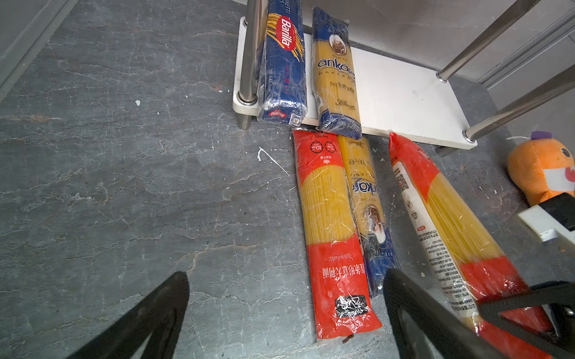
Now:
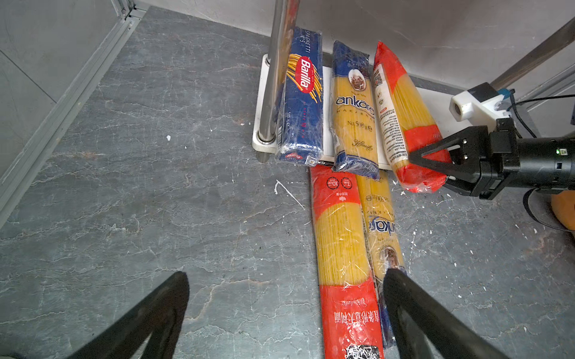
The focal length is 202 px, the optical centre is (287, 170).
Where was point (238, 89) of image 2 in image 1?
[214, 56]
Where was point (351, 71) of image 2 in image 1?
[332, 36]
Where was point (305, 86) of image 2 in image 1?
[287, 44]
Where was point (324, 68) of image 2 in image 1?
[305, 34]
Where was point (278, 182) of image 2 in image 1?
[260, 149]
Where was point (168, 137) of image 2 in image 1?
[137, 102]
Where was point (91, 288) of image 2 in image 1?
[52, 262]
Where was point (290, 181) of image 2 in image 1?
[274, 148]
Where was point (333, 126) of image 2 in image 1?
[316, 89]
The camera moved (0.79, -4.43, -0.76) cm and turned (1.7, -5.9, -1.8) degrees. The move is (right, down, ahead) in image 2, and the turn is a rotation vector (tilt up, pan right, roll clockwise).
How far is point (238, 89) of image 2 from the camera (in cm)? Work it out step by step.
Match in image 1: (214, 56)
Lens distortion: small, but non-square pixels can throw off triangulation
Depth: about 42.6 cm
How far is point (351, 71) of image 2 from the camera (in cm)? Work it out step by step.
Match in image 1: (332, 36)
Lens distortion: small, but non-square pixels can throw off triangulation
Depth: about 37.4 cm
